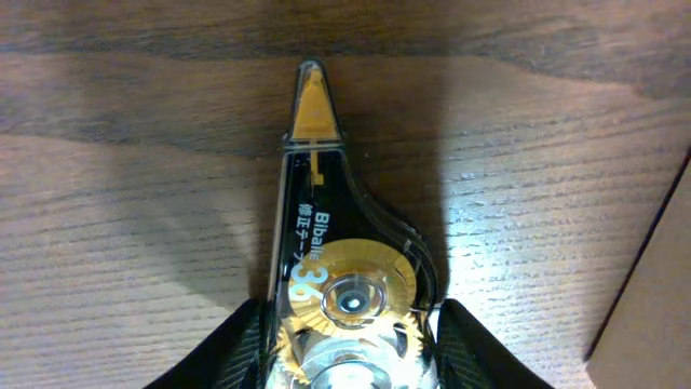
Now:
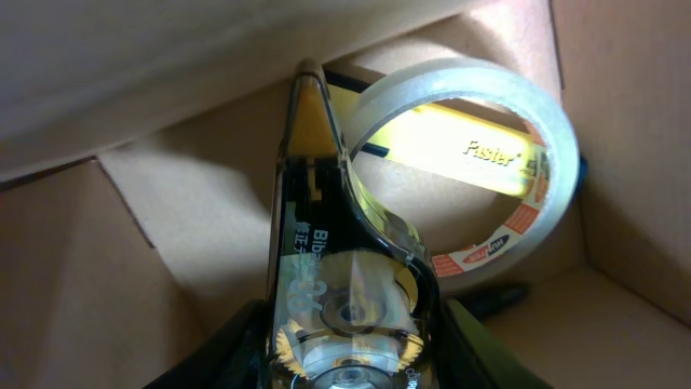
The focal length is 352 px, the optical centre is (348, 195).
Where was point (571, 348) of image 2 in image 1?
out of view
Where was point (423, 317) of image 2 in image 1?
on the gripper
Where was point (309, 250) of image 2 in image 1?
moved
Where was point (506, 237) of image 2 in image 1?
out of view
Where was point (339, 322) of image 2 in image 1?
moved
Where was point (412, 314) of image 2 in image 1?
on the gripper
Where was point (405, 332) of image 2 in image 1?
moved
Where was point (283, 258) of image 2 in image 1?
moved
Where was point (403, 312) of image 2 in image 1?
moved
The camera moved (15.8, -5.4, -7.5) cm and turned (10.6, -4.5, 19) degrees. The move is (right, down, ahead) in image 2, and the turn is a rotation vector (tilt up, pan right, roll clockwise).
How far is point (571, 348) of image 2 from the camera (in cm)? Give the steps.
Match in image 1: out of view, so can't triangulate
Depth: about 12.9 cm
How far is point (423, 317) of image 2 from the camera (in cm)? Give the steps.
Match in image 1: it moves with the camera, so can't triangulate
Depth: about 7.7 cm
